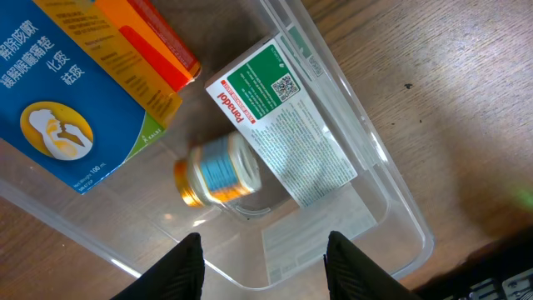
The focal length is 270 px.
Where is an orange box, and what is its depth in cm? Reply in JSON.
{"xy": [137, 20], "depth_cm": 13.6}
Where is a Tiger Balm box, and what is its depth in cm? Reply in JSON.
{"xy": [89, 107], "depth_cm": 10.7}
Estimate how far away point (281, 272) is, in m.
0.21
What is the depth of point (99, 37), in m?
0.11
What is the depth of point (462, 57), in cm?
20.6
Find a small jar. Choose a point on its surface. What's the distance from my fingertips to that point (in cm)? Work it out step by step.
Where the fingertips would meet: at (264, 246), depth: about 9.5 cm
Small jar: at (217, 174), depth: about 18.7 cm
Forward = object depth - fingertip depth = 18.7 - 9.5 = 9.2 cm
Right of the fingertips: about -3.3 cm
Down from the fingertips: about -1.7 cm
Straight-line distance = sqrt(forward^2 + right^2 + down^2) = sqrt(9.2^2 + (-3.3)^2 + (-1.7)^2) = 9.9 cm
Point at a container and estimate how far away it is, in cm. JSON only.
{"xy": [130, 219], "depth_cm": 24.1}
